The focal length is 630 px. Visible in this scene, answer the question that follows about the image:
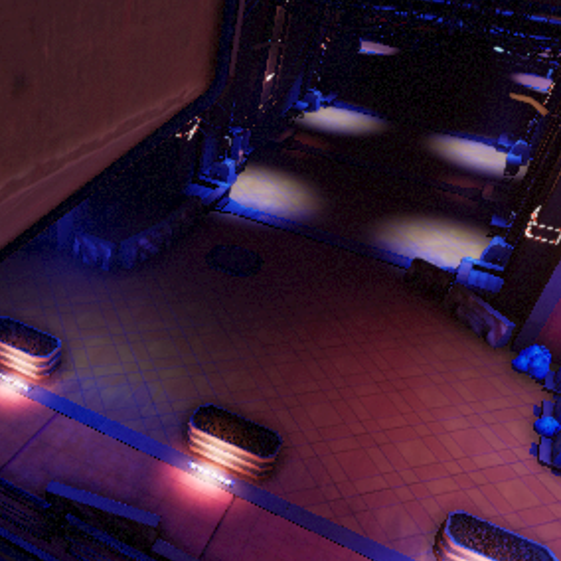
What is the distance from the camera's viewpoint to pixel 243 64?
97.9ft

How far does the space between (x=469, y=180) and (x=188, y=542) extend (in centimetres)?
2600

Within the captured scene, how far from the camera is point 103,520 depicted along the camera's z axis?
12256 millimetres

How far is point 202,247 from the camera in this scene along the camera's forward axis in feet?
77.8

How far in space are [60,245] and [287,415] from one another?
10420mm

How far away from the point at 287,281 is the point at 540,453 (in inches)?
372

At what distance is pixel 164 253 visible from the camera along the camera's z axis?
22.8 metres

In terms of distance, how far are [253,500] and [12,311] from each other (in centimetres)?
952

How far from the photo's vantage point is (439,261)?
26.2m

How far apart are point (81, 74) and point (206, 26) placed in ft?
3.15

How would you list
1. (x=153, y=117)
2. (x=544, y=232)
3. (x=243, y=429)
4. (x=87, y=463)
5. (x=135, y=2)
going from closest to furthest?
(x=135, y=2) → (x=153, y=117) → (x=87, y=463) → (x=243, y=429) → (x=544, y=232)

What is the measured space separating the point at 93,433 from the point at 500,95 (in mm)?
42592

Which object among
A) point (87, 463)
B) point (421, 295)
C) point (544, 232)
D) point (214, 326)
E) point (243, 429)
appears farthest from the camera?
point (421, 295)

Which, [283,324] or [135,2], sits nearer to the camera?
[135,2]

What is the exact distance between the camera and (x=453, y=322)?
22629 millimetres

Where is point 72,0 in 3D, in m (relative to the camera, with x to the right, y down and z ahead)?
(-0.63, -0.82, 1.89)

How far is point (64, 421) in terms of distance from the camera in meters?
15.0

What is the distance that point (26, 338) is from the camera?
53.4ft

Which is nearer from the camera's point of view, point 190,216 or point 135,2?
point 135,2

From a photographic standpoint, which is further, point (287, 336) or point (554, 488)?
point (287, 336)

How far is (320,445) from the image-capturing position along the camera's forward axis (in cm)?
1634

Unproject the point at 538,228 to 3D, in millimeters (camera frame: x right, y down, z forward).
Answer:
(7908, -1496, 22255)

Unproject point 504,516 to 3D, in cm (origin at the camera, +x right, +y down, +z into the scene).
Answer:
(518, 568, 1571)
